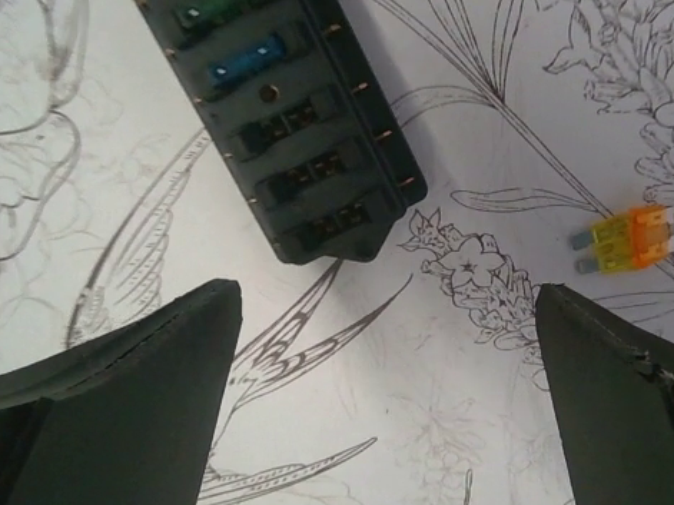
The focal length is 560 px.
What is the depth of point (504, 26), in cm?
16.9
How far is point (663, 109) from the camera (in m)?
0.17
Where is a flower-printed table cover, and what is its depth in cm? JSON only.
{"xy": [590, 50], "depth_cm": 17.0}
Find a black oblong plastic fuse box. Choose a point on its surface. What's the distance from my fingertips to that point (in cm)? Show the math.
Where the fingertips would meet: at (375, 294), depth ≈ 14.9 cm
Black oblong plastic fuse box: at (238, 2), depth ≈ 14.4 cm
Ahead = object depth − fingertip depth = 14.4 − 14.9 = -0.5 cm
Right of the fingertips ≈ -3.5 cm
Down from the fingertips ≈ -7.6 cm
Straight-line distance = √(ahead² + right² + down²) = √((-0.5)² + (-3.5)² + (-7.6)²) = 8.4 cm
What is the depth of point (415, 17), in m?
0.17
